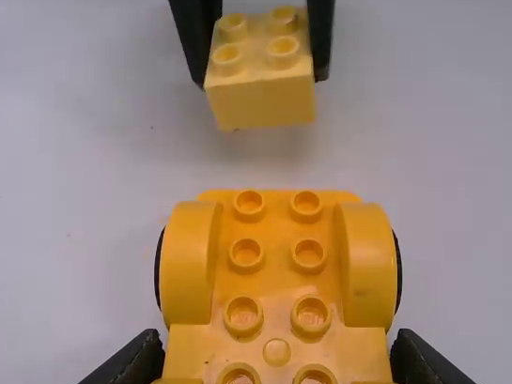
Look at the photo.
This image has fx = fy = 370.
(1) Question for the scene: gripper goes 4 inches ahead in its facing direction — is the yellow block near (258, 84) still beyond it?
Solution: No
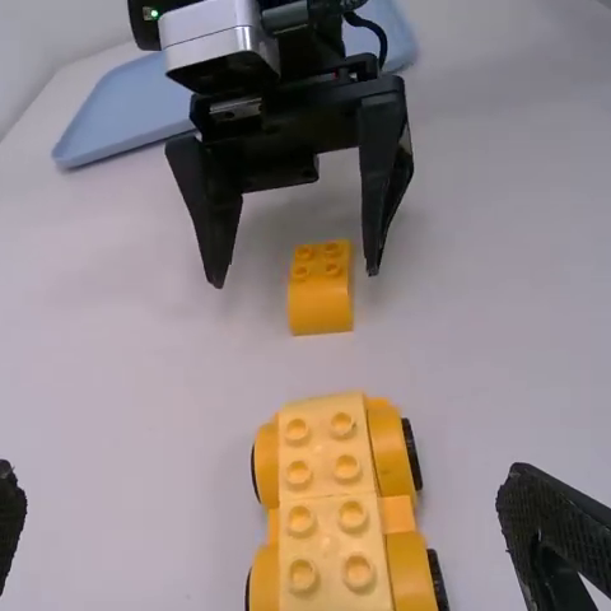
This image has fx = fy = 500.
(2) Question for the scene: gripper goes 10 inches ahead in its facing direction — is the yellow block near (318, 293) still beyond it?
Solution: No
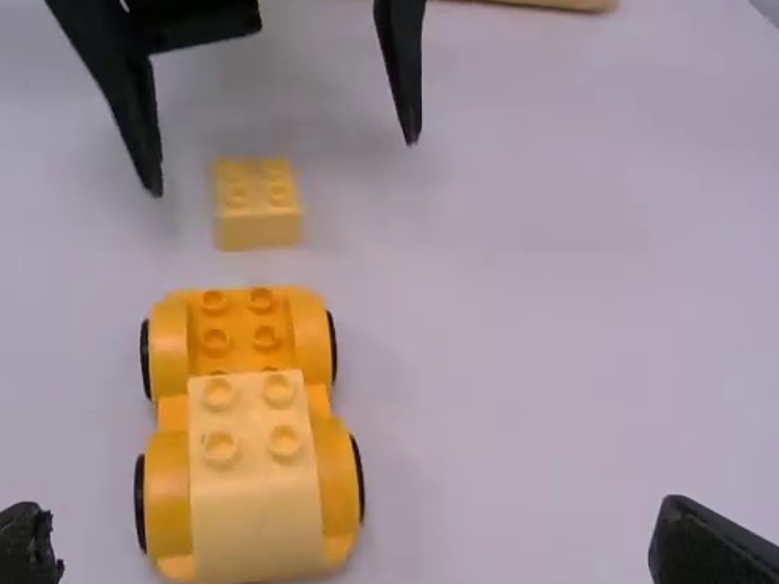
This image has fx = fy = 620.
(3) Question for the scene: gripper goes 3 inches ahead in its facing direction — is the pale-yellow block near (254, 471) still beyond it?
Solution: No
